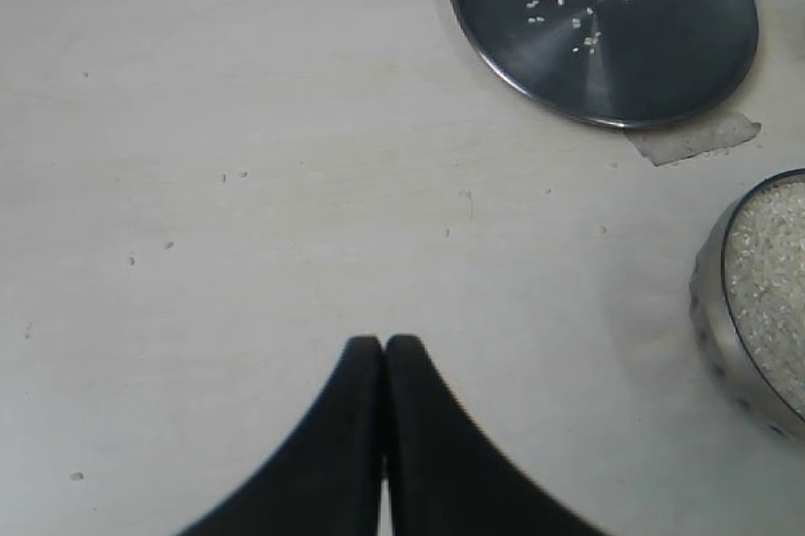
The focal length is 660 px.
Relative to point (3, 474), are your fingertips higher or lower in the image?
Higher.

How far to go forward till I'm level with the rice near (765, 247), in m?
About 0.194 m.

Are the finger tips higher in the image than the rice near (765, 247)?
No.

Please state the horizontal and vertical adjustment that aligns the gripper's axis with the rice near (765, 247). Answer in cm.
Right by 18.7 cm and down by 5.7 cm.

